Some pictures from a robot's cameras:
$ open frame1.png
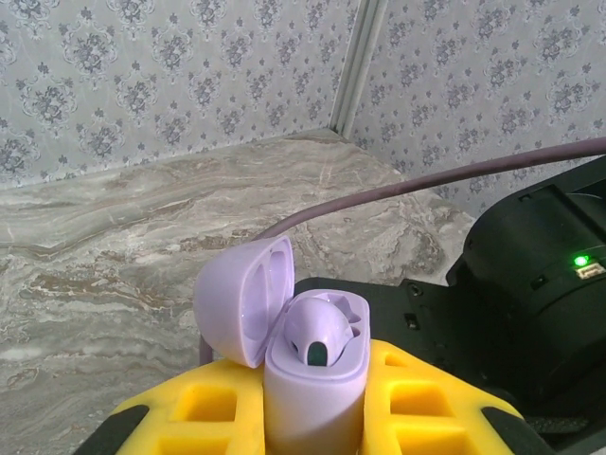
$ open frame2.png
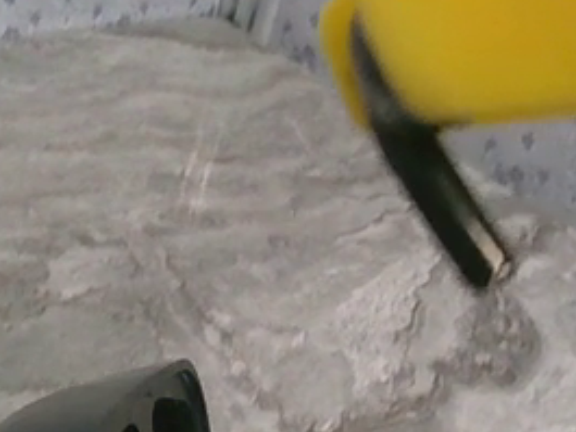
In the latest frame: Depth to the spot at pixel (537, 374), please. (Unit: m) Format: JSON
{"result_m": 0.457}
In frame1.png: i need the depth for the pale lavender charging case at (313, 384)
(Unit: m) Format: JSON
{"result_m": 0.063}
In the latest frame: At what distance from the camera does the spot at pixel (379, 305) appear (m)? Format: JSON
{"result_m": 0.472}
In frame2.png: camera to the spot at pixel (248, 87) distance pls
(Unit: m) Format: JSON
{"result_m": 0.674}
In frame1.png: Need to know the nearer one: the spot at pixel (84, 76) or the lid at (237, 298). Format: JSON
{"result": "lid at (237, 298)"}
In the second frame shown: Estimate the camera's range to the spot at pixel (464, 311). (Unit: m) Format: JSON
{"result_m": 0.490}
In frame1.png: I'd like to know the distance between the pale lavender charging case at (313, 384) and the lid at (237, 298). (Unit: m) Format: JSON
{"result_m": 0.020}
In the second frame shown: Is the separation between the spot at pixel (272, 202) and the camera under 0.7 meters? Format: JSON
{"result": true}
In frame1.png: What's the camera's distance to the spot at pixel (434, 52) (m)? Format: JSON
{"result_m": 0.726}
